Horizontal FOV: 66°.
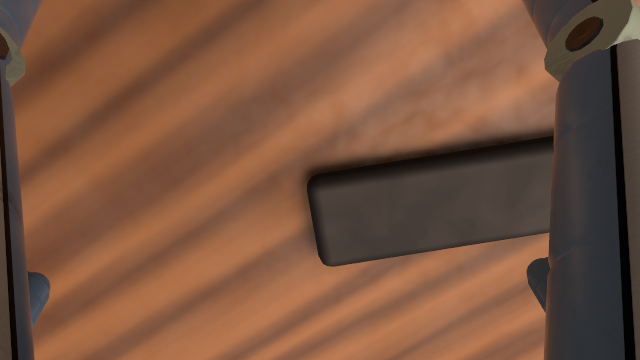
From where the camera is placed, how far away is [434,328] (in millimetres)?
340

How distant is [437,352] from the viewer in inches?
13.74

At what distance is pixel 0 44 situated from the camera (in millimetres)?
68

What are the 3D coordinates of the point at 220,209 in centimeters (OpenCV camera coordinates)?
(-5.9, 1.7, 29.3)

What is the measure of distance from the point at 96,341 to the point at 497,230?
26.7 centimetres

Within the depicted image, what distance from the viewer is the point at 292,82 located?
0.868 feet

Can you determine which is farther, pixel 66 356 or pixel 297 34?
pixel 66 356

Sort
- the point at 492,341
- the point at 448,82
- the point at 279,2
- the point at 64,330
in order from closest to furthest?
the point at 279,2
the point at 448,82
the point at 64,330
the point at 492,341

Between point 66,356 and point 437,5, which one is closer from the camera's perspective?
point 437,5

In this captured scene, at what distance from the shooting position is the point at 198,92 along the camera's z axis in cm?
26.4

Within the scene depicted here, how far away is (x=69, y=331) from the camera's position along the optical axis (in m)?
0.324

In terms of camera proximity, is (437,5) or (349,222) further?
(349,222)

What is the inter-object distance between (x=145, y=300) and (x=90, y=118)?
0.400ft

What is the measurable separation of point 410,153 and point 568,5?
0.207m

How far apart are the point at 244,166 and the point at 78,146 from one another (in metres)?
0.091

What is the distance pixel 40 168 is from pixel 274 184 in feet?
0.429

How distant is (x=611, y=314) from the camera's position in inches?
1.73

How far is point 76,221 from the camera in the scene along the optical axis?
0.956ft

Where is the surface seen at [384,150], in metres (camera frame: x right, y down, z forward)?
(0.037, -0.017, 0.284)

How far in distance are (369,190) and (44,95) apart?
0.180 m

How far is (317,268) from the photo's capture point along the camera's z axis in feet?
1.031

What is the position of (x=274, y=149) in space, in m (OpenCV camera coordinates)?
(-0.026, -0.017, 0.280)

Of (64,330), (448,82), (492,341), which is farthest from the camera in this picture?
(492,341)
